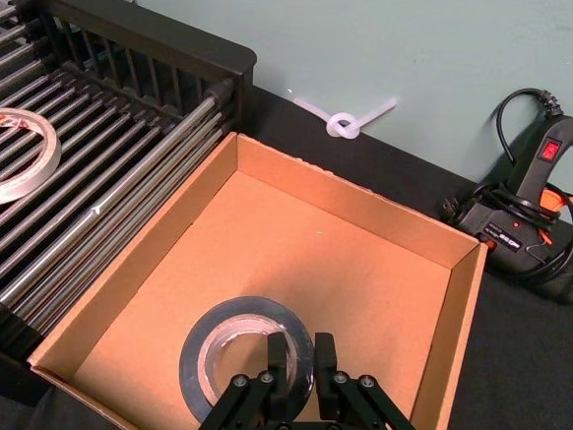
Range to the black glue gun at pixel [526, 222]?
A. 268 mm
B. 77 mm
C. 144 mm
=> A.
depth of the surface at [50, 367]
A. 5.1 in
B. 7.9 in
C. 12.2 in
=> B.
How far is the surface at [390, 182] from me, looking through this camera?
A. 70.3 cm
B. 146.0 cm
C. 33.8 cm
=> C.
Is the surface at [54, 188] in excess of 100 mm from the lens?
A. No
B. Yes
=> B.
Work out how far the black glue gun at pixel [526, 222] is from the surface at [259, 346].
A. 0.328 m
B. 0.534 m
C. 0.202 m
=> C.
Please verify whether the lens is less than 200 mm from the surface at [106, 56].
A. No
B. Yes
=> A.
